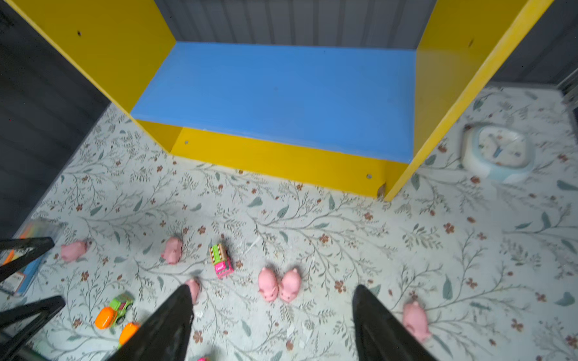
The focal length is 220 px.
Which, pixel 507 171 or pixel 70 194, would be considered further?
pixel 70 194

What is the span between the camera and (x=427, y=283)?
0.366 meters

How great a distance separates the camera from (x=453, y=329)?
340 millimetres

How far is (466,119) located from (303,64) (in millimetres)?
355

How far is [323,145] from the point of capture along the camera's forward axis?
1.057 ft

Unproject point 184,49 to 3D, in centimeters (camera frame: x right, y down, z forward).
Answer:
(-23.1, -27.1, 45.2)

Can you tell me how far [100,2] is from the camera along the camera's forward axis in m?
0.310

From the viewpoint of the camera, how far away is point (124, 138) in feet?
1.840

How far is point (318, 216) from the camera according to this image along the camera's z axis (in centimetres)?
42.6

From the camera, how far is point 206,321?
14.64 inches

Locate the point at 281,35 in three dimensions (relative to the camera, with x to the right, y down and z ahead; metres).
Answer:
(-0.021, -0.348, 0.545)

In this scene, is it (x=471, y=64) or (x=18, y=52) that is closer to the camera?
(x=471, y=64)

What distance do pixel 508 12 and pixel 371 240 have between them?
1.046 ft

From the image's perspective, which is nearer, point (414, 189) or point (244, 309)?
point (244, 309)

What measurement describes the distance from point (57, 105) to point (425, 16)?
0.943m

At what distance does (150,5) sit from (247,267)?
0.506 metres

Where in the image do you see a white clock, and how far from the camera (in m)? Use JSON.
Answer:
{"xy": [498, 152], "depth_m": 0.409}

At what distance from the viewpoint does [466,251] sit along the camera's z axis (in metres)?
0.379
